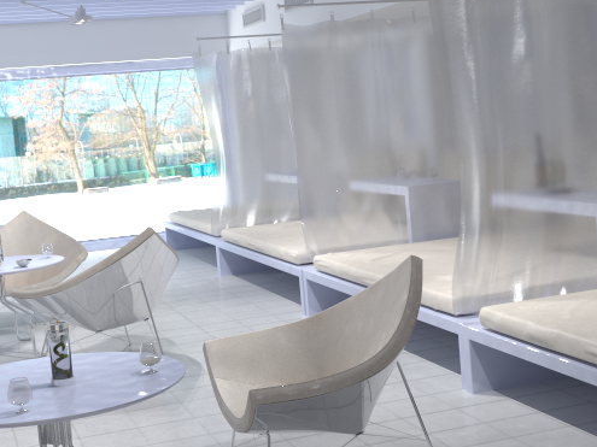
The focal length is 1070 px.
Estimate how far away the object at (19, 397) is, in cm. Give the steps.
Edges: (20, 376), (20, 413)
True span ≈ 10.0 cm
Span in the image = 413 - 376 = 37 px
Depth = focal length * true span / span in the image = 1070 * 10.0 / 37 = 289.2 cm
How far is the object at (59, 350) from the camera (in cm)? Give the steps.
Edges: (56, 320), (62, 379)
True span ≈ 18.1 cm
Span in the image = sqrt((62 - 56)^2 + (379 - 320)^2) = 59 px
Depth = focal length * true span / span in the image = 1070 * 18.1 / 59 = 328.3 cm
